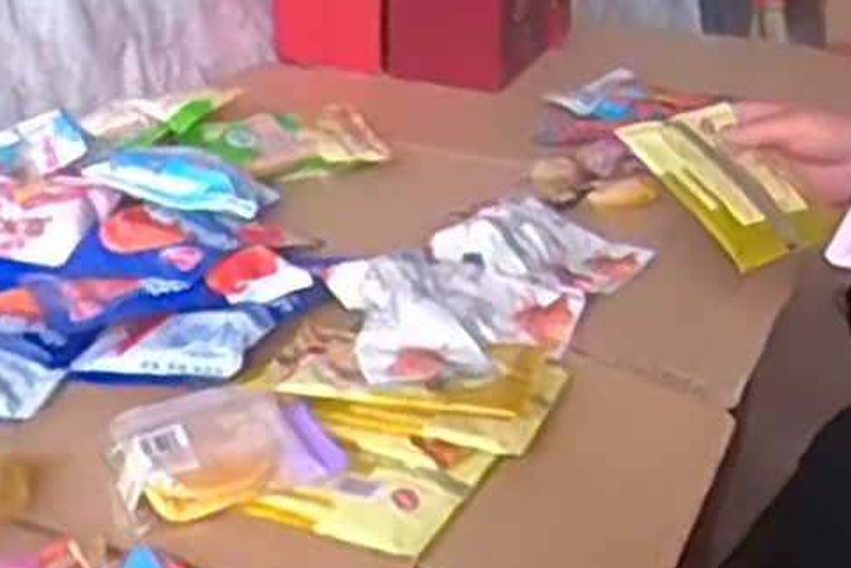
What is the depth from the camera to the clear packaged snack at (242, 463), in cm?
71.5
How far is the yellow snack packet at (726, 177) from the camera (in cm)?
91.5
